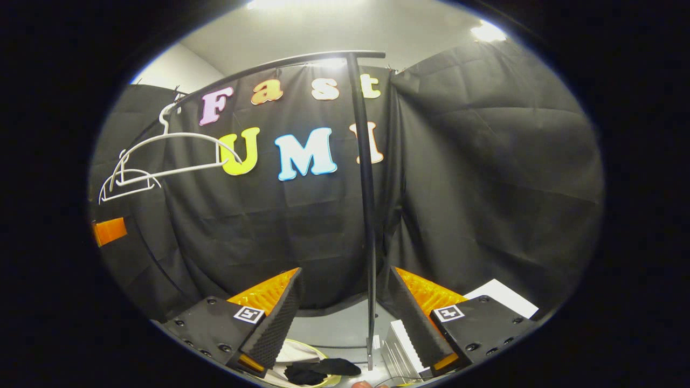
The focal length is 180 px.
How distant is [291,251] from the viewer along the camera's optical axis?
90.6 cm

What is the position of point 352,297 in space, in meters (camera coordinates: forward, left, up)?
(1.039, -0.044, -0.800)

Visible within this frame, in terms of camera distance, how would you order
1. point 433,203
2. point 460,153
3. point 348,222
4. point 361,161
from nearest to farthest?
point 361,161, point 460,153, point 433,203, point 348,222

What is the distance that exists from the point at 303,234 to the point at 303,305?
2.019 feet

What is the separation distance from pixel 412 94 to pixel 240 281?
5.606ft

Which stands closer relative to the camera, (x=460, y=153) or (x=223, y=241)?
(x=460, y=153)

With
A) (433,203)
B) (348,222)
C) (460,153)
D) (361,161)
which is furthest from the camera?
(348,222)

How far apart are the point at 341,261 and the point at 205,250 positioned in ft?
2.97

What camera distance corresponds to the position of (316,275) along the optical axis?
0.94 meters

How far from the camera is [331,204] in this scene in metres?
0.95

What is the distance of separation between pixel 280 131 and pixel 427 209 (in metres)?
0.96

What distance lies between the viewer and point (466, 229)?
0.63m

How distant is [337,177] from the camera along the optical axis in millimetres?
949

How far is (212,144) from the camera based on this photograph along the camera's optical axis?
0.84 meters

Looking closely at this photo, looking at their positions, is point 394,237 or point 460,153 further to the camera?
point 394,237

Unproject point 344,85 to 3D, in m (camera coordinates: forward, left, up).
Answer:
(0.933, 0.013, 0.858)

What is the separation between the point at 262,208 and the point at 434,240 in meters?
0.94

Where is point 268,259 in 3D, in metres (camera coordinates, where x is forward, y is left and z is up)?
(0.879, 0.457, -0.409)

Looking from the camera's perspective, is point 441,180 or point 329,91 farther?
point 329,91

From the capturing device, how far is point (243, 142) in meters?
0.88

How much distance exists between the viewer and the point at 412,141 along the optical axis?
85.7 cm

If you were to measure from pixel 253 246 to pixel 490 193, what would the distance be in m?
1.24

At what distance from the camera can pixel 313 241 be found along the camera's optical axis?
930 mm
